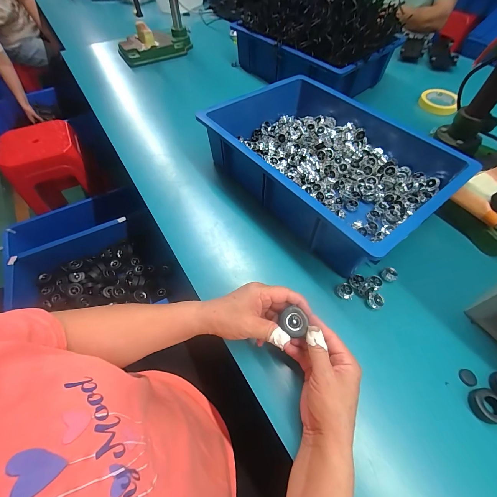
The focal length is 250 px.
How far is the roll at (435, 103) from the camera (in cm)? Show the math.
Endpoints: (418, 102), (456, 102)
Physical span ≈ 11.7 cm
Span in pixels = 456 - 418 = 38 px
Depth = focal length · physical span / span in pixels = 250 · 11.7 / 38 = 77.0 cm
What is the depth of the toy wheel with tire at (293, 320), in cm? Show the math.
Endpoints: (292, 305), (292, 338)
Physical span ≈ 4.2 cm
Span in pixels = 338 - 305 = 33 px
Depth = focal length · physical span / span in pixels = 250 · 4.2 / 33 = 31.8 cm
